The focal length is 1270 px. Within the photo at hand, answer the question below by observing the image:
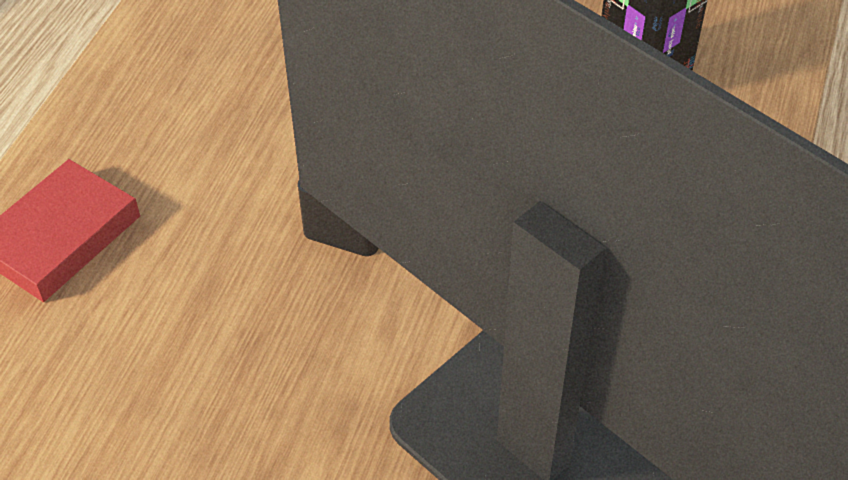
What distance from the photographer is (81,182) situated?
1.17 m

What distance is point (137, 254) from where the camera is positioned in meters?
1.15

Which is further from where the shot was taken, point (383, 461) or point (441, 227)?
point (383, 461)

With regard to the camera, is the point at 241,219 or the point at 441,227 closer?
the point at 441,227

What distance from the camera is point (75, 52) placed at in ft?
7.98

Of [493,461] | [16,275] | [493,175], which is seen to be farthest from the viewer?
[16,275]

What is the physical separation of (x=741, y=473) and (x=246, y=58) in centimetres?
70.9

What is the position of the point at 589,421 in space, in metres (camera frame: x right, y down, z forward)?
(0.133, 0.146, 1.023)

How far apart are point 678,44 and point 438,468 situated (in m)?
0.49

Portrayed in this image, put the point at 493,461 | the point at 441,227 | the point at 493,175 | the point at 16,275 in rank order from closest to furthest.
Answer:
1. the point at 493,175
2. the point at 441,227
3. the point at 493,461
4. the point at 16,275

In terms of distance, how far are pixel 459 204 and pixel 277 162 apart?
1.203 ft

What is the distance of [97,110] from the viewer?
1265mm

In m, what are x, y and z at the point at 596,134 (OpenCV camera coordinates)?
(0.100, -0.061, 0.734)

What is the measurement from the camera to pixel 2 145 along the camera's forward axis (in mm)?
2277

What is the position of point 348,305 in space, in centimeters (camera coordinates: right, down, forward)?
(-6.6, 5.7, 111.1)

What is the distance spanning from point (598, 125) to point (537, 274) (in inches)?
5.10

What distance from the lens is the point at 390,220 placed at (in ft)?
3.24

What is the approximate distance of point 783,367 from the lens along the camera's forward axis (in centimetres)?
73.1

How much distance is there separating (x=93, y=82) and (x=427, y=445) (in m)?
0.55

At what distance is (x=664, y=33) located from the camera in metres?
1.20

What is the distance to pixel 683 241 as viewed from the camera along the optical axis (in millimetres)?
732

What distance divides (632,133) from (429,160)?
0.702 ft
